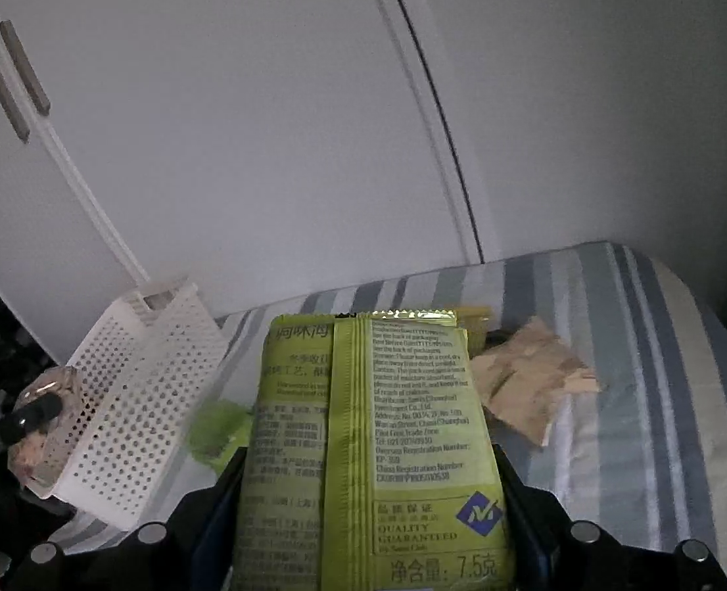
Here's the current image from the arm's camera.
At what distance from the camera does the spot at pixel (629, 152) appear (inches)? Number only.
11
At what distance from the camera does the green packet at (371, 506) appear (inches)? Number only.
3
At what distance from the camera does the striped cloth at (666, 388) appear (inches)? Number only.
9
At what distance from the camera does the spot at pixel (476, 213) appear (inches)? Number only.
14
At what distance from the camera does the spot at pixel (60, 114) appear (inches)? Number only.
13
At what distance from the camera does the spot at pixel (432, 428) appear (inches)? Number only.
4
